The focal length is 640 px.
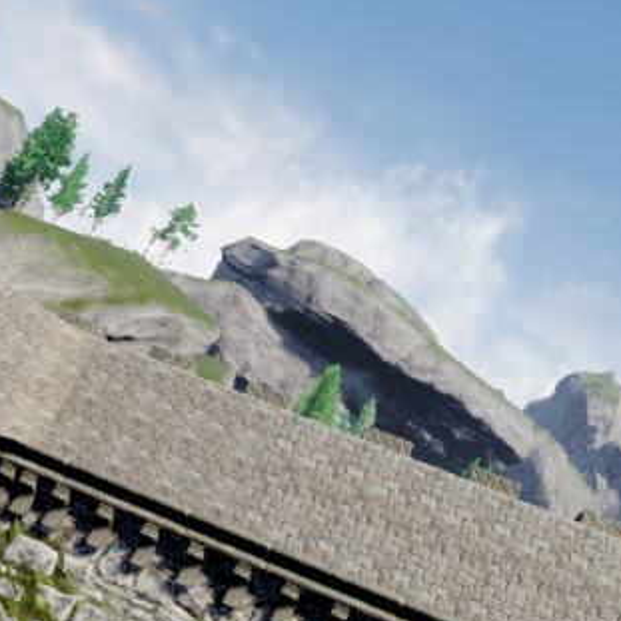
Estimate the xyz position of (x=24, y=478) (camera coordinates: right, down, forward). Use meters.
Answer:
(-5.65, 3.43, 13.20)

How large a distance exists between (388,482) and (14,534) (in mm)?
7593

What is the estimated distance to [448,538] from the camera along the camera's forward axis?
38.4 ft

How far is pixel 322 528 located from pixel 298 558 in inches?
27.6

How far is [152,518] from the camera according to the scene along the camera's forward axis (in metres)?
12.6

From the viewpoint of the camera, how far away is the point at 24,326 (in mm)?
12811

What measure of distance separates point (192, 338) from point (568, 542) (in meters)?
52.2

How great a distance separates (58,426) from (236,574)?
4.73 m

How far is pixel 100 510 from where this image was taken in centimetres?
1279

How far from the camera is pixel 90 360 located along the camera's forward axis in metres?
13.8

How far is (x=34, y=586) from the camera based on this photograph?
1277 centimetres

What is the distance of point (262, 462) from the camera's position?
41.5 feet

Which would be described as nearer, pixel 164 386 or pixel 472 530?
pixel 472 530

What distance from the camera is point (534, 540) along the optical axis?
37.8ft

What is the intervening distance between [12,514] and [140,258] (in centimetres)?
5771

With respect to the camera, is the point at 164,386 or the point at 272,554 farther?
the point at 164,386

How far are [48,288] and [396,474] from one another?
4527cm

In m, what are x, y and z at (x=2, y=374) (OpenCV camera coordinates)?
(-5.77, 1.28, 12.66)

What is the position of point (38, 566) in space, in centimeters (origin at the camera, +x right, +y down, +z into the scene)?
(-531, 512, 1289)

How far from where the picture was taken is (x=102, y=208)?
266 ft

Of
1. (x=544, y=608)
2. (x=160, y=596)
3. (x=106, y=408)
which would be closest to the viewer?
(x=544, y=608)

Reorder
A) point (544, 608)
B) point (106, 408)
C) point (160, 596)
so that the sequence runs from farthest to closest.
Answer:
point (106, 408) > point (160, 596) > point (544, 608)

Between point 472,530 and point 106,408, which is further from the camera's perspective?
point 106,408
